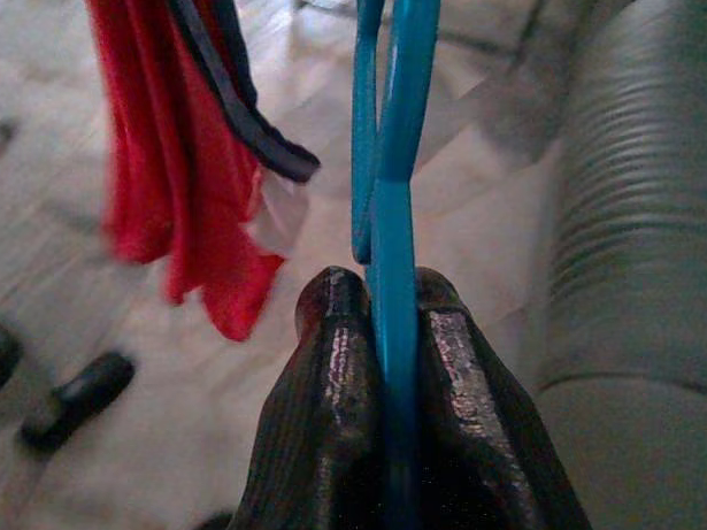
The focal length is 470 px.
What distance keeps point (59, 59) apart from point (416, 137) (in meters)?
1.085

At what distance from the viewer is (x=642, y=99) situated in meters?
0.434

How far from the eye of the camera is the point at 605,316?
355 millimetres

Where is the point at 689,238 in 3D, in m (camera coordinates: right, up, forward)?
(0.255, 0.020, 0.352)

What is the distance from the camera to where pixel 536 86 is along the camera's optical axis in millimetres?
918

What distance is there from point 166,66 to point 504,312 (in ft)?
2.095

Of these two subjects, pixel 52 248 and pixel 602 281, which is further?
pixel 52 248

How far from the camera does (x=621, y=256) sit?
1.206 feet

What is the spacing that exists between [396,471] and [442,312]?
24mm

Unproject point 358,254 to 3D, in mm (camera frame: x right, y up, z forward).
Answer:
(1, 2, 106)

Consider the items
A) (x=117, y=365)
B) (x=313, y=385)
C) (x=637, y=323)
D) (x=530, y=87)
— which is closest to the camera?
(x=313, y=385)

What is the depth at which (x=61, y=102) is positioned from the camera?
2.823 feet

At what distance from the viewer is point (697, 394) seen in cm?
30.4

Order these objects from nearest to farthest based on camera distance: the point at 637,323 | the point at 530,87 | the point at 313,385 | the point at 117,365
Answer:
1. the point at 313,385
2. the point at 637,323
3. the point at 117,365
4. the point at 530,87

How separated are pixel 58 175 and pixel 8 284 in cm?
20.9

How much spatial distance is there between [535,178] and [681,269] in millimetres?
534

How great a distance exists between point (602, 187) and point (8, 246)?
85.1 cm

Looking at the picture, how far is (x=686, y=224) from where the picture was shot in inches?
14.08

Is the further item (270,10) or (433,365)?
(270,10)

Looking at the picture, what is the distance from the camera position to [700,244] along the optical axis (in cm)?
34.9

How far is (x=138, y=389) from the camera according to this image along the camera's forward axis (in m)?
0.672

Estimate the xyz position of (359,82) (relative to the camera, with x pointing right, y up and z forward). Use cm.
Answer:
(0.2, 5.4, 13.6)

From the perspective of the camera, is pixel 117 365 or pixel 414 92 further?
pixel 117 365
